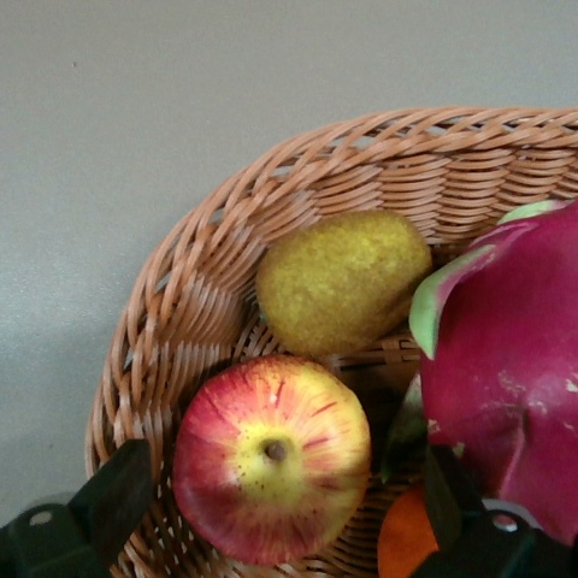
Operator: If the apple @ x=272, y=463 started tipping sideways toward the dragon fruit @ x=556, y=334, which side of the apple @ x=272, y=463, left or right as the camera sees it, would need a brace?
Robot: Right
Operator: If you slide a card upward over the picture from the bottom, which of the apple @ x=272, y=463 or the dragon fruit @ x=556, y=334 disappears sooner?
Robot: The apple
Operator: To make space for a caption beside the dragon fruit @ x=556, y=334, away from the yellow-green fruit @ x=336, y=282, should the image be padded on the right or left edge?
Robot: Right
